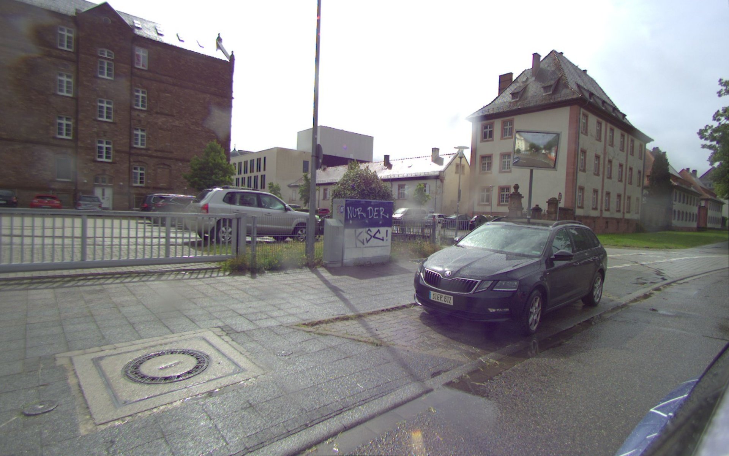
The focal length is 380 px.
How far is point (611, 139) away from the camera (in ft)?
129

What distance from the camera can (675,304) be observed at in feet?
22.8

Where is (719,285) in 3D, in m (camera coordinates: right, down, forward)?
(8.60, 1.43, 9.00)

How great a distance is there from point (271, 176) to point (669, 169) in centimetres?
6954

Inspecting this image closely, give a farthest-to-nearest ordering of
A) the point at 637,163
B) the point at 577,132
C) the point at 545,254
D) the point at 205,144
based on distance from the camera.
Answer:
1. the point at 637,163
2. the point at 205,144
3. the point at 577,132
4. the point at 545,254

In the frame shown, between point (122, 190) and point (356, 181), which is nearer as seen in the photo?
point (356, 181)

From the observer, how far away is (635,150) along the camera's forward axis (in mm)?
44894

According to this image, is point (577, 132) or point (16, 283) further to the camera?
point (577, 132)

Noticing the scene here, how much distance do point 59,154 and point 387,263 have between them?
1509 inches

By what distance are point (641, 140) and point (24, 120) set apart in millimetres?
64887

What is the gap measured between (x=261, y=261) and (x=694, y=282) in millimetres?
10733

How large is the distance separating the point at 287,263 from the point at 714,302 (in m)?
8.60

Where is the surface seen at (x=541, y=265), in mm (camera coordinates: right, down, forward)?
(2546, 556, 5285)

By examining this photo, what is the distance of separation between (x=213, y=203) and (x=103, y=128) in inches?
1316

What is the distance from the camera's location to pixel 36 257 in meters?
7.45

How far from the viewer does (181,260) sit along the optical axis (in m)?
7.71

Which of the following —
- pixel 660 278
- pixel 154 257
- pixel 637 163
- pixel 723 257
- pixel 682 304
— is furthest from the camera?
pixel 637 163

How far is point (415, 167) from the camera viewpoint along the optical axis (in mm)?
49795

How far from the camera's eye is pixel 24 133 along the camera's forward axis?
1303 inches

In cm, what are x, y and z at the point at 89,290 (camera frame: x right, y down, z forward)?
(-405, 97, 564)

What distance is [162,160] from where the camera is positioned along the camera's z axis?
39.9 m

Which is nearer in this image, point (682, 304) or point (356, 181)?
point (682, 304)

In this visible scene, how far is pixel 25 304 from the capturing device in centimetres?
485
